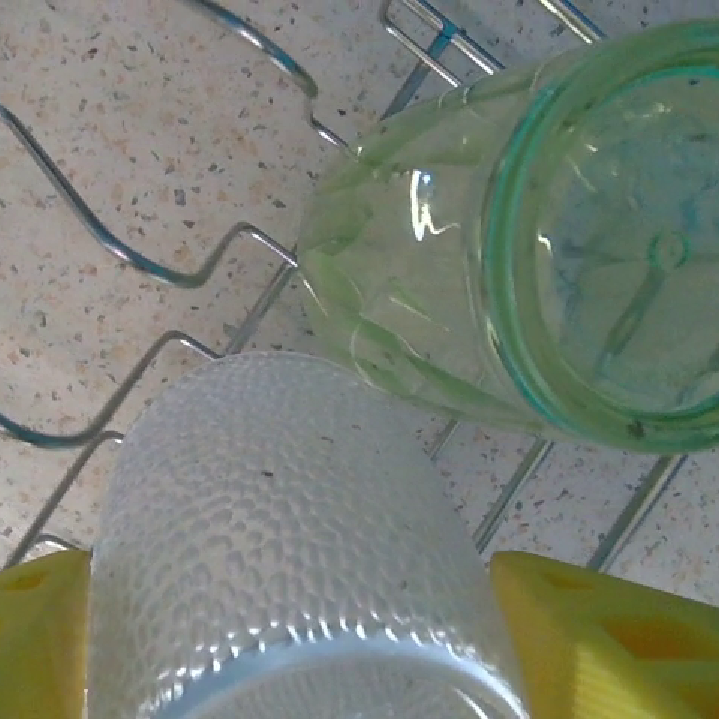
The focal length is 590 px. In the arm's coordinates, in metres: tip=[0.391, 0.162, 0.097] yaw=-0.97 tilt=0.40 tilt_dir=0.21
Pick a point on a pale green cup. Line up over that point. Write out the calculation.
Pale green cup: pixel (523, 225)
Spot straight below the gripper: (294, 583)
Gap right in the picture: about 0.026 m
Gap up in the picture: about 0.054 m
Picture right, in the arm's axes = (cos(yaw), sin(yaw)) = (cos(-0.97), sin(-0.97)) = (0.565, -0.825)
Picture up, in the arm's axes = (-sin(yaw), cos(yaw)) = (0.825, 0.565)
Move = gap right * picture right + gap up * picture up = 0.026 * (0.565, -0.825) + 0.054 * (0.825, 0.565) = (0.059, 0.009) m
Target = tip + move = (0.391, 0.162) + (0.059, 0.009) = (0.450, 0.171) m
Distance to move = sqrt(0.059^2 + 0.009^2) = 0.060 m
Lined up already (within 0.02 m)? 0.060 >= 0.02, so no
